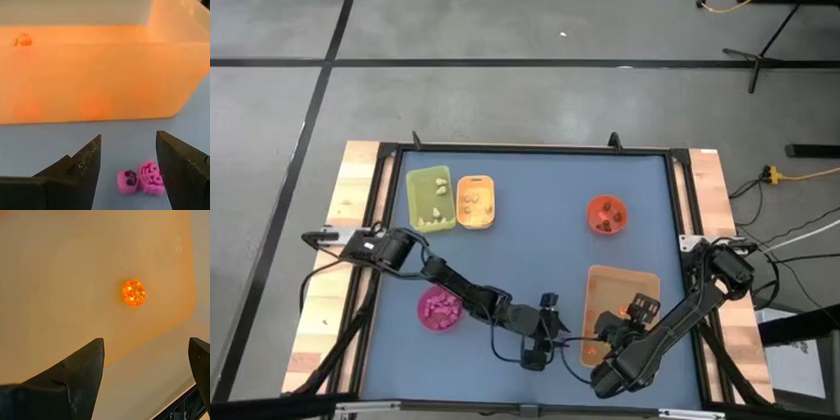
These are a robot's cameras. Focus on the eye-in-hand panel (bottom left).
how far in front of the tool tip is the glittery orange bead at 133,292, along the approach
No need to be exact. Say it as you would aloud.
Seven centimetres

